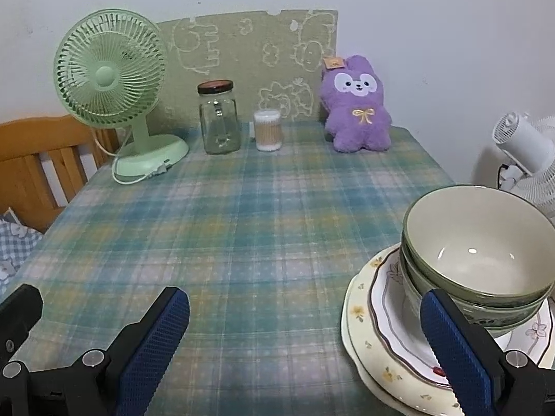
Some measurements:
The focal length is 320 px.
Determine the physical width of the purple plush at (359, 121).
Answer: about 116 mm
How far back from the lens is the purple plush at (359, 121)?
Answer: about 598 mm
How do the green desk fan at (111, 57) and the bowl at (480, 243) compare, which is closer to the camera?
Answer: the bowl
